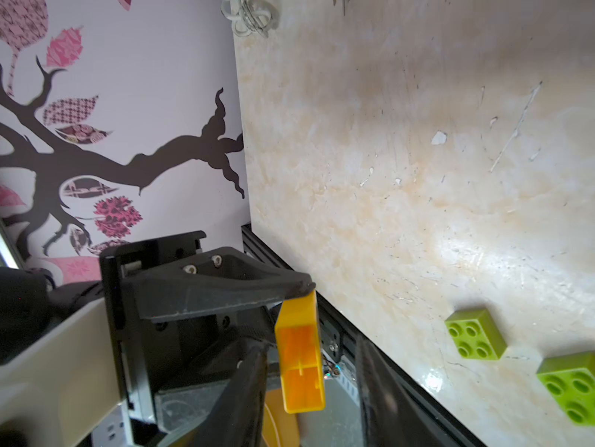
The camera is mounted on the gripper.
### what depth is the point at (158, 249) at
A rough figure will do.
approx. 15 cm

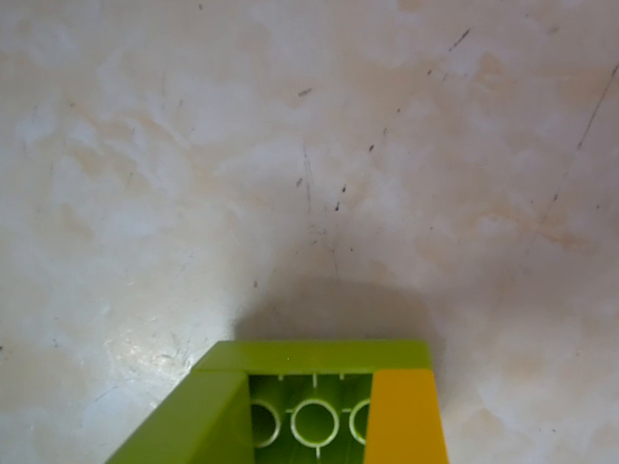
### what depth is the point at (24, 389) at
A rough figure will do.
approx. 16 cm

